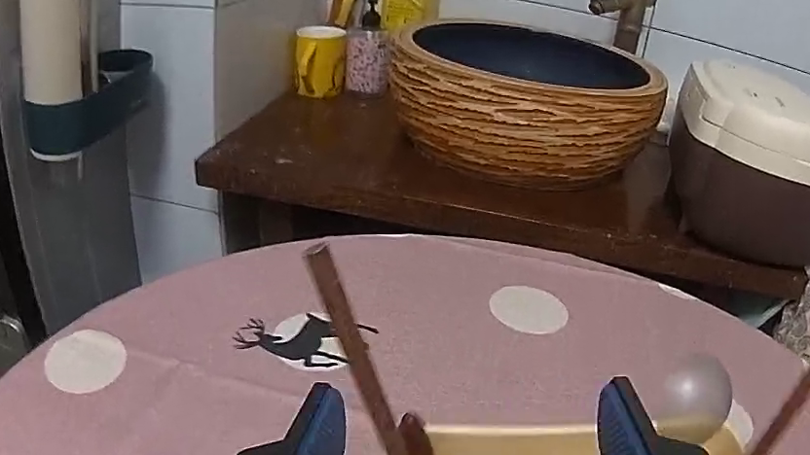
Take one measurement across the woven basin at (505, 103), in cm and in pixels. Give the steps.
Real span ≈ 33.6 cm
Opposite edges: (390, 83), (654, 129)
Span in the image = sqrt((654 - 390)^2 + (129 - 83)^2) = 268 px
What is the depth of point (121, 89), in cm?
59.5
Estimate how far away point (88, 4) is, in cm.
48.8
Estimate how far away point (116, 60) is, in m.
0.658
